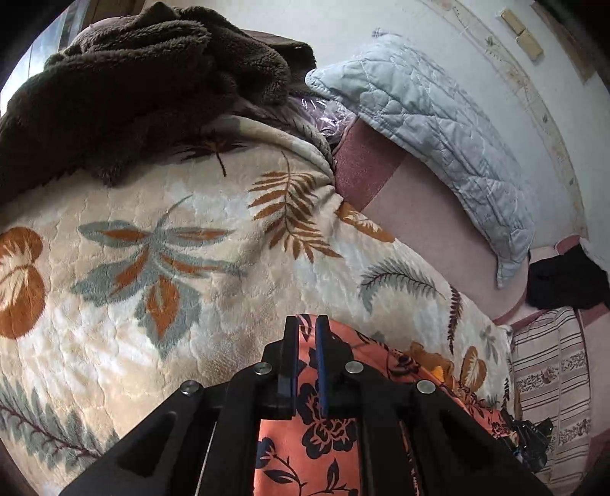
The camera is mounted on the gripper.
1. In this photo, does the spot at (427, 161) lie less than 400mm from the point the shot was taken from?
Yes
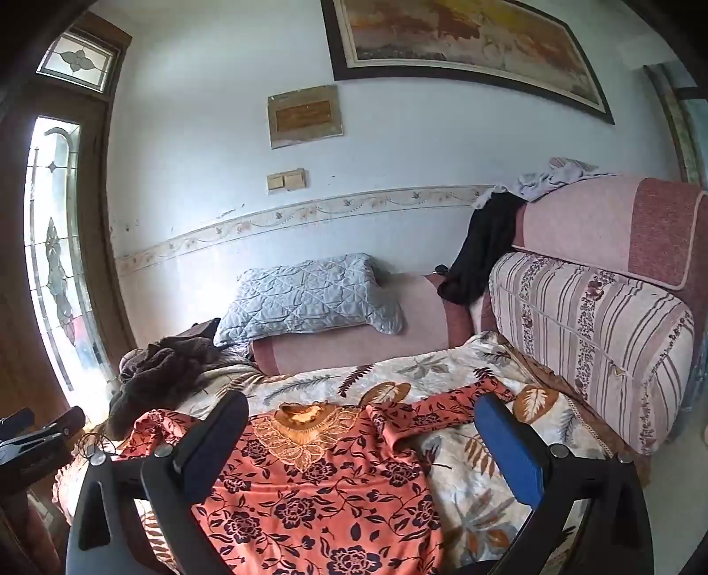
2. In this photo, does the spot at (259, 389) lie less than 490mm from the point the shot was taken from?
No
